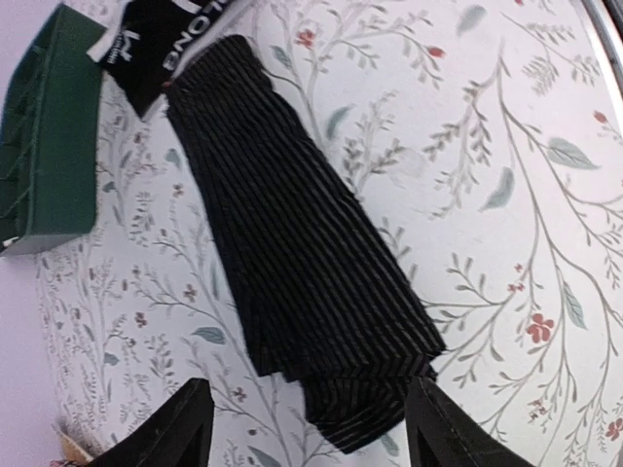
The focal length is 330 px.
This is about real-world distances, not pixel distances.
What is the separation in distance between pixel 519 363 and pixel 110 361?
1.246ft

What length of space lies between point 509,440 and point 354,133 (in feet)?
0.679

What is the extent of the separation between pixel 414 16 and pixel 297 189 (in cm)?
13.5

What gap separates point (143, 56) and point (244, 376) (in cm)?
31.9

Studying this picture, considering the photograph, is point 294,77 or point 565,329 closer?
point 565,329

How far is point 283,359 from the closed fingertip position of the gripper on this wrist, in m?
0.101

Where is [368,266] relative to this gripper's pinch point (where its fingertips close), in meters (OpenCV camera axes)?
(0.031, -0.032, 0.077)

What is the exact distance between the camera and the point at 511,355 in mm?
147

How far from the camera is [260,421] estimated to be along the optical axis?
21.6cm

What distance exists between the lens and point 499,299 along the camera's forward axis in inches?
6.00

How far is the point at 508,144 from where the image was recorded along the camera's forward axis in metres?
0.152

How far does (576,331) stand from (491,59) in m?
0.158

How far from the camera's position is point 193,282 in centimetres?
24.4

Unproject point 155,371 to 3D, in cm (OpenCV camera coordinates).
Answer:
(-14.3, 13.3, 26.8)

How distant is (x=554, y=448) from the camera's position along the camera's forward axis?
0.421 feet

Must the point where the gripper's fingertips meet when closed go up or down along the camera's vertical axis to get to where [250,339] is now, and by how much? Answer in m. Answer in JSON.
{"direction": "down", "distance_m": 0.019}

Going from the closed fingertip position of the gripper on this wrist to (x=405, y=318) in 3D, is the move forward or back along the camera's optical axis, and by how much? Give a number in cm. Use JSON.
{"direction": "forward", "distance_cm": 6.2}

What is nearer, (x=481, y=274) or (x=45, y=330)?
(x=481, y=274)

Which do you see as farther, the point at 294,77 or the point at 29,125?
the point at 29,125

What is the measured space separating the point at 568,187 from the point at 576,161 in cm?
1.5

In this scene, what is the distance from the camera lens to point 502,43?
0.150 metres

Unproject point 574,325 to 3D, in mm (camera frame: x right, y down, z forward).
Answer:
(142, 51, 132)

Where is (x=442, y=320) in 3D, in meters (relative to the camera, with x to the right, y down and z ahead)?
(0.073, 0.050, 0.166)

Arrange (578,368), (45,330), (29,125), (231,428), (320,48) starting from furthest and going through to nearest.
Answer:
(45,330) → (29,125) → (231,428) → (320,48) → (578,368)

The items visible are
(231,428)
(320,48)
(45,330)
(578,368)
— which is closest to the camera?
(578,368)

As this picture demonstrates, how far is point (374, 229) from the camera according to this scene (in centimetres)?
17.6

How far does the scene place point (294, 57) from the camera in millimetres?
211
